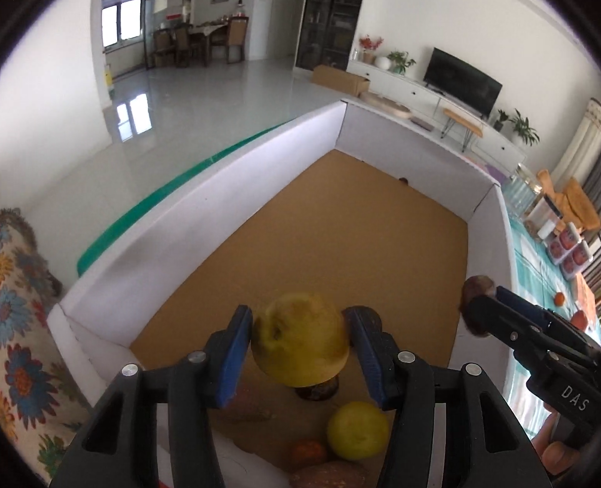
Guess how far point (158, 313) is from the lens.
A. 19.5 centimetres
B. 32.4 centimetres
A. 19.5 centimetres

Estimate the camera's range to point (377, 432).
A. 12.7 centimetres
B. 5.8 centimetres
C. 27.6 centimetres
A. 12.7 centimetres

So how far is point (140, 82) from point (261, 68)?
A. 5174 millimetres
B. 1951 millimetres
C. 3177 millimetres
B. 1951 millimetres

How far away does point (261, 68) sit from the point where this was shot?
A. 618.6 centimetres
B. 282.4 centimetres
B. 282.4 centimetres

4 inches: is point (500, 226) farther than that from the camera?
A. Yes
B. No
A. Yes

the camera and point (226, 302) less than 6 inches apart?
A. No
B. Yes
A. No

